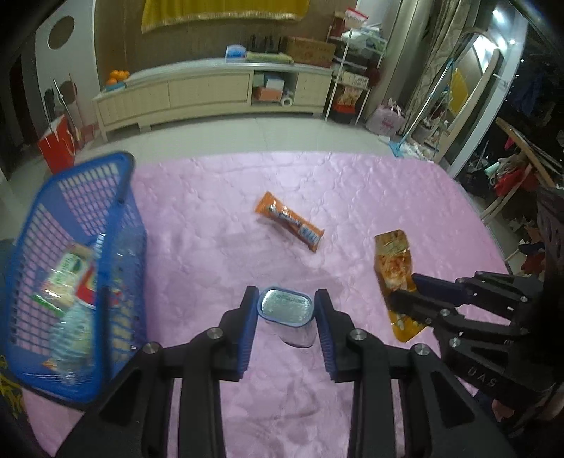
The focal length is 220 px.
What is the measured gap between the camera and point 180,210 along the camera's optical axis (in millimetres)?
316

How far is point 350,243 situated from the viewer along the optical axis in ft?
1.060

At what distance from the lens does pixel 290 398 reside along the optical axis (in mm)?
200

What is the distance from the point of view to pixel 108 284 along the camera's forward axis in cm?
12.2

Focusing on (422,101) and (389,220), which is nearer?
(389,220)

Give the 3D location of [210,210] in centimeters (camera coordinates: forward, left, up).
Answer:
(32.4, 11.6, 4.2)

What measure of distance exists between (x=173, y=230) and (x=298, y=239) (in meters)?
0.189

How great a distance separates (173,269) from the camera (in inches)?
10.18

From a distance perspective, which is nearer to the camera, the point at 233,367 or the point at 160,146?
the point at 233,367

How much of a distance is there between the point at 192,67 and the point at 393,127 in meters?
1.518

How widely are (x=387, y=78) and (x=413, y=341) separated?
175.0cm

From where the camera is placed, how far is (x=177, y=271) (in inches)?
10.20

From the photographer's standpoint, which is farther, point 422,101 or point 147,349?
point 422,101

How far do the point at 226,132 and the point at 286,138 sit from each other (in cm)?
36.3

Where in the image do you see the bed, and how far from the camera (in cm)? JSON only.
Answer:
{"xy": [352, 197], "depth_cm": 37.6}

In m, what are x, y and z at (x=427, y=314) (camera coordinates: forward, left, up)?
(0.134, -0.112, -0.060)

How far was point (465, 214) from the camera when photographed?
0.411m

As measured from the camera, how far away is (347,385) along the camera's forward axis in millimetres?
213
